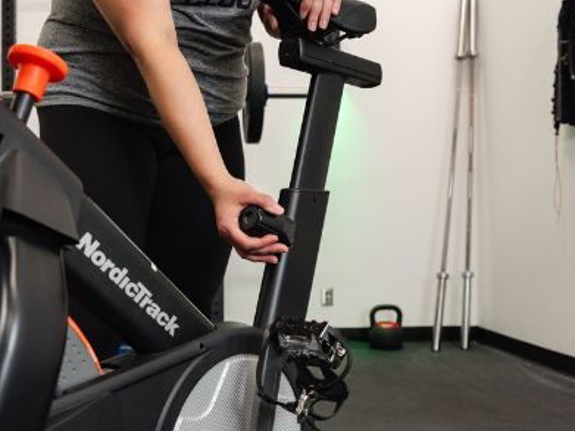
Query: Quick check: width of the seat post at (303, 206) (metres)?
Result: I'd estimate 0.08m.
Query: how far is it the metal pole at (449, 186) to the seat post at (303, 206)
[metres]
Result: That's roughly 3.64m.
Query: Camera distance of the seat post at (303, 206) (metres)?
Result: Roughly 1.45m from the viewpoint.
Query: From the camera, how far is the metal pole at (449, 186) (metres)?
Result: The camera is 4.83m from the metal pole at (449, 186).
